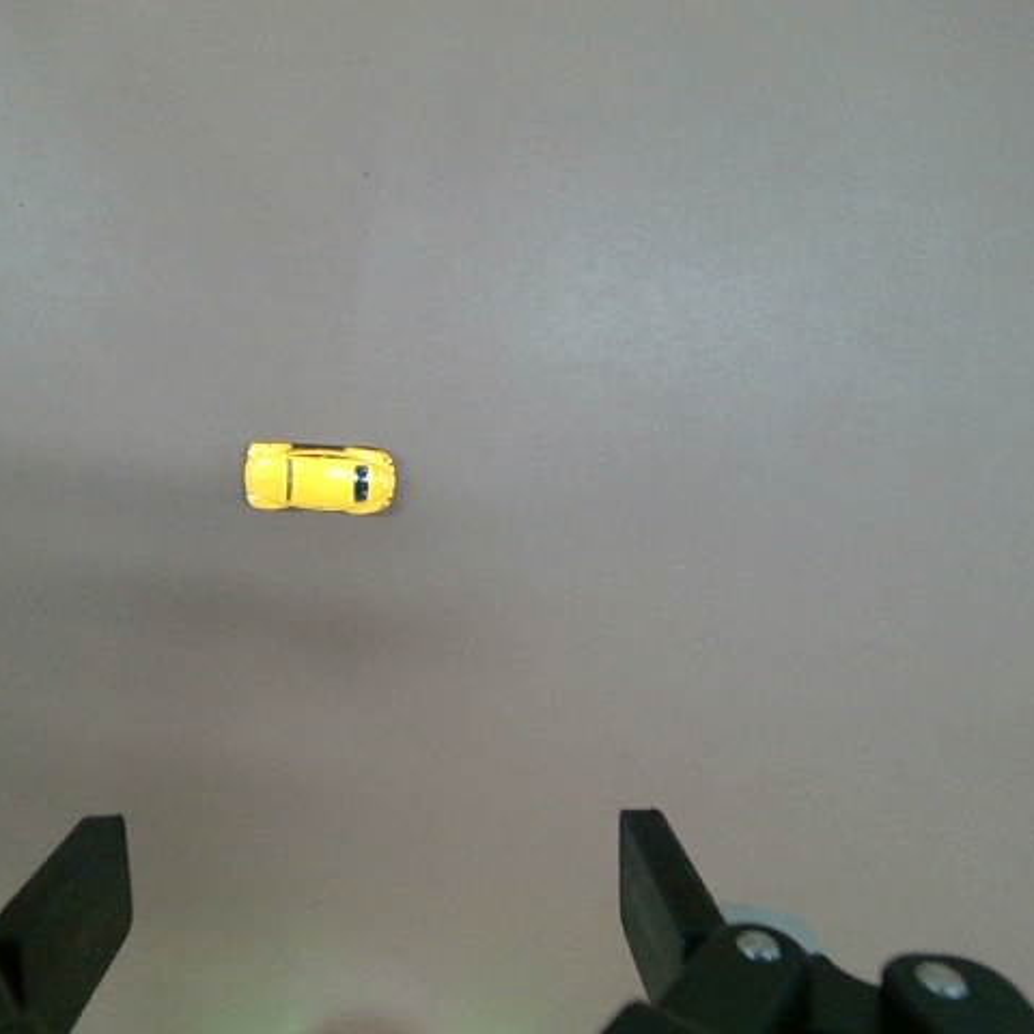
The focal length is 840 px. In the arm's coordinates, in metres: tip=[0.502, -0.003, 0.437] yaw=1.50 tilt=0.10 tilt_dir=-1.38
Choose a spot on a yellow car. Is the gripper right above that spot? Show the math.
Yellow car: at (347, 479)
Where the gripper would land: (469, 516)
Gap right in the image ≈ -0.079 m
Gap up in the image ≈ 0.031 m
Image right, in the arm's axes = (cos(yaw), sin(yaw)) = (cos(1.50), sin(1.50)) = (0.071, 0.997)
Image up, in the arm's axes = (-sin(yaw), cos(yaw)) = (-0.997, 0.071)
Move = gap right × image right + gap up × image up = -0.079 × (0.071, 0.997) + 0.031 × (-0.997, 0.071) = (-0.037, -0.077) m
New position = tip + move = (0.502, -0.003) + (-0.037, -0.077) = (0.465, -0.080) m
Distance to move = √((-0.037)² + (-0.077)²) = 0.085 m
Lined up (within 0.02 m)? 0.085 ≥ 0.02, so no
